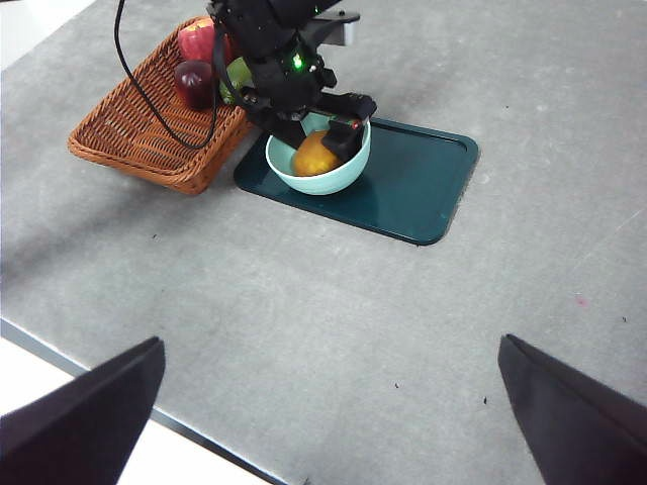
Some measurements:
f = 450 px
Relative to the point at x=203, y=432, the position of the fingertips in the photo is higher.
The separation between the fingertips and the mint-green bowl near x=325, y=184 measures 14.7 inches.
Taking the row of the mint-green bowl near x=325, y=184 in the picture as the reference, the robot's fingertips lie below it.
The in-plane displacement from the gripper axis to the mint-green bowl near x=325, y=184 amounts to 0.3 inches to the left and 1.9 inches down.
